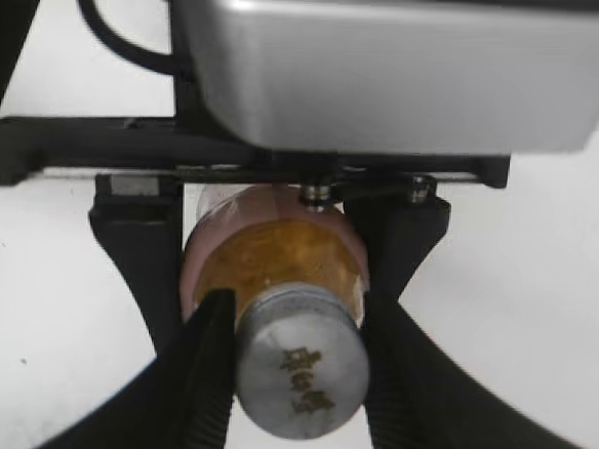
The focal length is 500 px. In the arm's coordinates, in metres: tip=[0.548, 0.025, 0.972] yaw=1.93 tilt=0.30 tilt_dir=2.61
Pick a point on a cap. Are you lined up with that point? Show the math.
Cap: pixel (302, 374)
Going straight down, the gripper lands at: (302, 332)
Gap right in the image ≈ -0.006 m
Gap up in the image ≈ 0.002 m
Image right, in the arm's axes = (cos(yaw), sin(yaw)) = (cos(1.93), sin(1.93)) = (-0.352, 0.936)
Image up, in the arm's axes = (-sin(yaw), cos(yaw)) = (-0.936, -0.352)
Move = gap right · image right + gap up · image up = -0.006 · (-0.352, 0.936) + 0.002 · (-0.936, -0.352) = (0.000, -0.006) m
Target = tip + move = (0.548, 0.025) + (0.000, -0.006) = (0.548, 0.019) m
Distance to move = √(0.000² + (-0.006)²) = 0.006 m
Lined up (within 0.02 m)? 0.006 < 0.02, so yes
